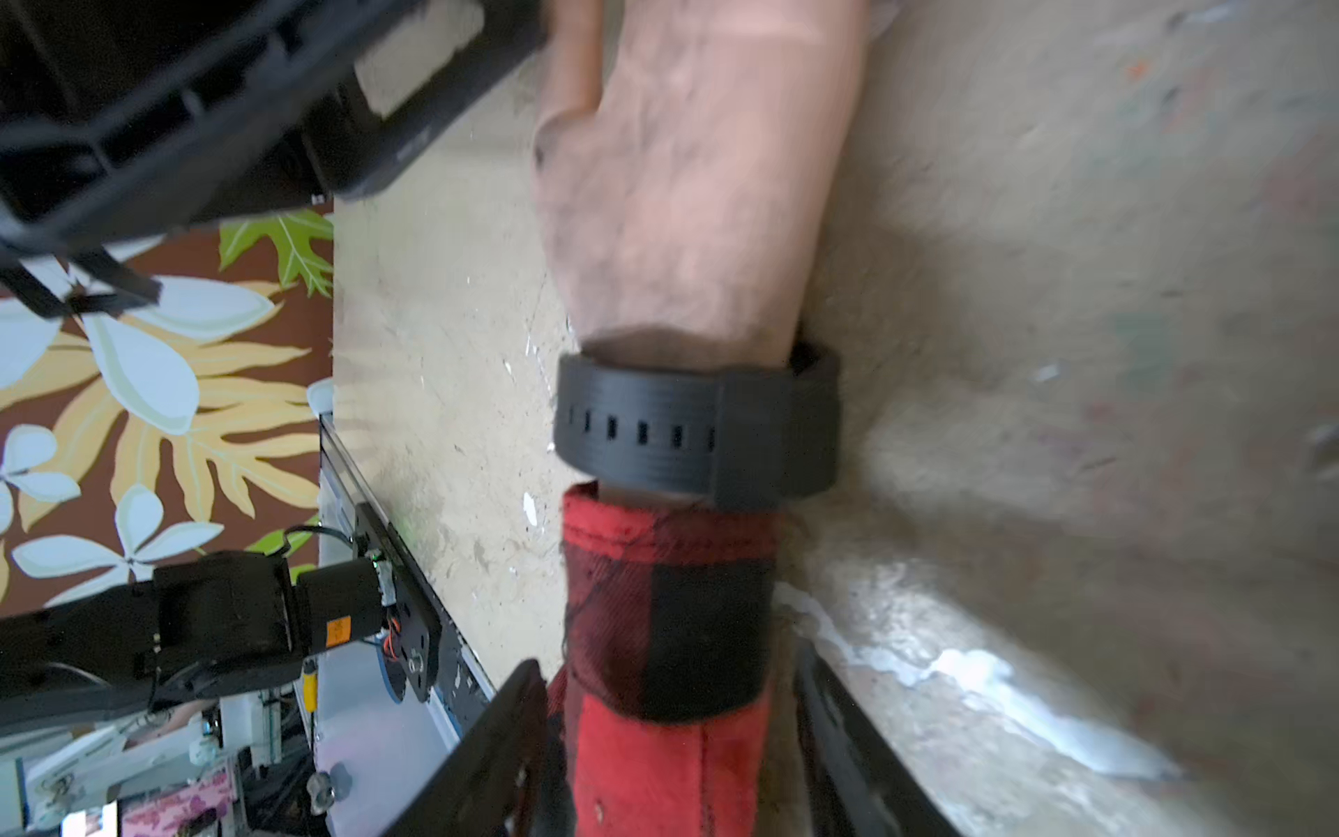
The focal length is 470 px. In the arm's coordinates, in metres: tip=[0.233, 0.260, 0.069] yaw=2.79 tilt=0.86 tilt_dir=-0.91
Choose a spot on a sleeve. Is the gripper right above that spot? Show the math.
Sleeve: pixel (667, 580)
Where the gripper would land: (682, 677)
Offset right in the picture ≈ -0.003 m
Offset up in the picture ≈ 0.019 m
Picture right, in the arm's axes = (cos(yaw), sin(yaw)) = (cos(2.79), sin(2.79)) = (-0.939, 0.344)
Picture up, in the arm's axes = (-sin(yaw), cos(yaw)) = (-0.344, -0.939)
Move = offset right * picture right + offset up * picture up = -0.003 * (-0.939, 0.344) + 0.019 * (-0.344, -0.939) = (-0.004, -0.019) m
Goal = tip + move = (0.233, 0.260) + (-0.004, -0.019) = (0.229, 0.241) m
Length of the move = sqrt((-0.004)^2 + (-0.019)^2) = 0.019 m
Lined up (within 0.02 m)? 0.019 < 0.02, so yes
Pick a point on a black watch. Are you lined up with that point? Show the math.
Black watch: pixel (696, 427)
Where the gripper would land: (682, 677)
Offset right in the picture ≈ 0.006 m
Offset up in the picture ≈ 0.049 m
Picture right, in the arm's axes = (cos(yaw), sin(yaw)) = (cos(2.79), sin(2.79)) = (-0.939, 0.344)
Picture up, in the arm's axes = (-sin(yaw), cos(yaw)) = (-0.344, -0.939)
Move = offset right * picture right + offset up * picture up = 0.006 * (-0.939, 0.344) + 0.049 * (-0.344, -0.939) = (-0.022, -0.044) m
Goal = tip + move = (0.233, 0.260) + (-0.022, -0.044) = (0.211, 0.216) m
Length of the move = sqrt((-0.022)^2 + (-0.044)^2) = 0.049 m
Lined up (within 0.02 m)? 0.049 >= 0.02, so no
